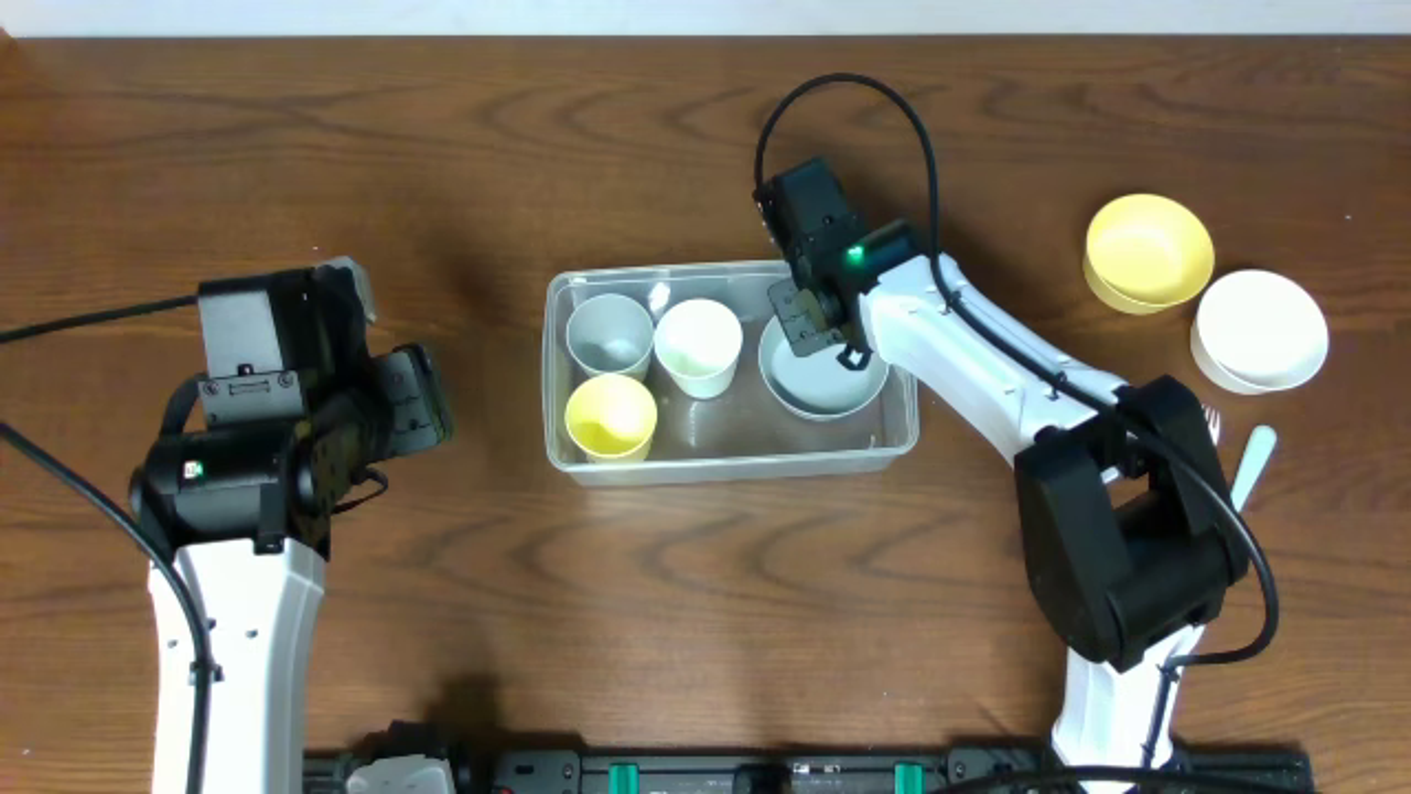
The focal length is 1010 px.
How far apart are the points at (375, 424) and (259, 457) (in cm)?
14.5
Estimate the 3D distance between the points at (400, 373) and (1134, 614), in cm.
44.1
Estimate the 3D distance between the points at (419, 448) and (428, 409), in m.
0.027
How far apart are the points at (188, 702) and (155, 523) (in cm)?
8.2
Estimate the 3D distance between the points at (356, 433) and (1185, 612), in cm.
45.5
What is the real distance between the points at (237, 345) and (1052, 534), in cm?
41.5
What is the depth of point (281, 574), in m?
0.443
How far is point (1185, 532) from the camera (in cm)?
50.6
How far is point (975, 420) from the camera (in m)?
0.579
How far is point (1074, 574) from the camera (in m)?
0.492
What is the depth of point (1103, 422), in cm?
50.1
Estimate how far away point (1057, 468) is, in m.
0.479
